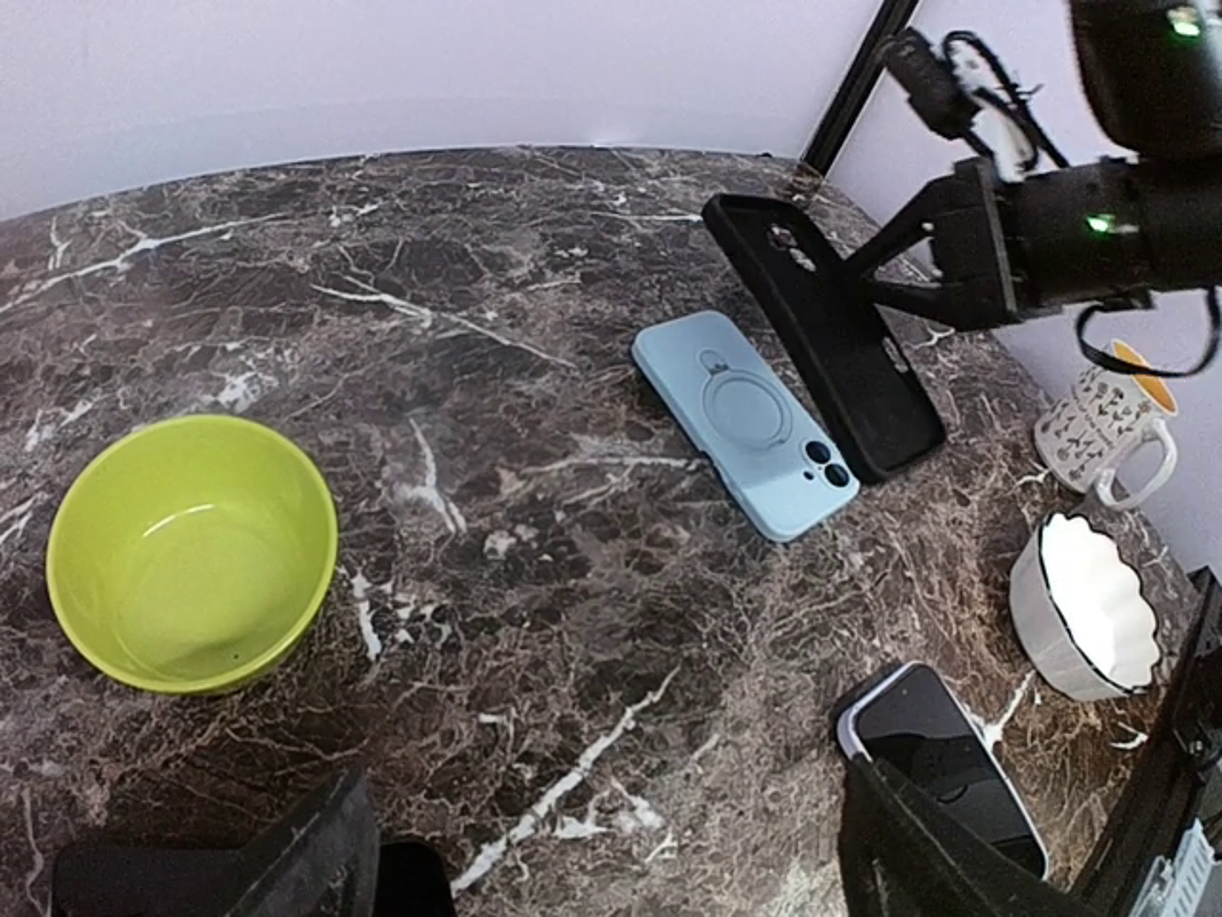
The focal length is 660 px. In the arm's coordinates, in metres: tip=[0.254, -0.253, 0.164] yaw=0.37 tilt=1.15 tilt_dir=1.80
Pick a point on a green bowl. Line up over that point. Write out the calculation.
Green bowl: pixel (193, 535)
Where the gripper would land: (483, 876)
Error right in the image ≈ -0.136 m
Error up in the image ≈ 0.113 m
Image right, in the arm's axes = (cos(yaw), sin(yaw)) = (cos(0.37), sin(0.37)) = (0.932, 0.362)
Image up, in the arm's axes = (-sin(yaw), cos(yaw)) = (-0.362, 0.932)
Move = error right × image right + error up × image up = -0.136 × (0.932, 0.362) + 0.113 × (-0.362, 0.932) = (-0.168, 0.056) m
Target = tip + move = (0.254, -0.253) + (-0.168, 0.056) = (0.086, -0.197) m
Length of the move = √((-0.168)² + 0.056²) = 0.177 m
Lined up already (within 0.02 m)? 0.177 ≥ 0.02, so no
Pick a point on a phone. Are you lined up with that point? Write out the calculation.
Phone: pixel (774, 457)
Where the gripper would land: (483, 876)
Error right in the image ≈ 0.141 m
Error up in the image ≈ 0.217 m
Image right, in the arm's axes = (cos(yaw), sin(yaw)) = (cos(0.37), sin(0.37)) = (0.932, 0.362)
Image up, in the arm's axes = (-sin(yaw), cos(yaw)) = (-0.362, 0.932)
Move = error right × image right + error up × image up = 0.141 × (0.932, 0.362) + 0.217 × (-0.362, 0.932) = (0.053, 0.253) m
Target = tip + move = (0.254, -0.253) + (0.053, 0.253) = (0.307, 0.000) m
Length of the move = √(0.053² + 0.253²) = 0.258 m
Lined up (within 0.02 m)? 0.258 ≥ 0.02, so no
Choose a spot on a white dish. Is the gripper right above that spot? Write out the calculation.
White dish: pixel (1083, 619)
Where the gripper would land: (483, 876)
Error right in the image ≈ 0.404 m
Error up in the image ≈ 0.135 m
Image right, in the arm's axes = (cos(yaw), sin(yaw)) = (cos(0.37), sin(0.37)) = (0.932, 0.362)
Image up, in the arm's axes = (-sin(yaw), cos(yaw)) = (-0.362, 0.932)
Move = error right × image right + error up × image up = 0.404 × (0.932, 0.362) + 0.135 × (-0.362, 0.932) = (0.328, 0.272) m
Target = tip + move = (0.254, -0.253) + (0.328, 0.272) = (0.582, 0.019) m
Length of the move = √(0.328² + 0.272²) = 0.426 m
Lined up (within 0.02 m)? 0.426 ≥ 0.02, so no
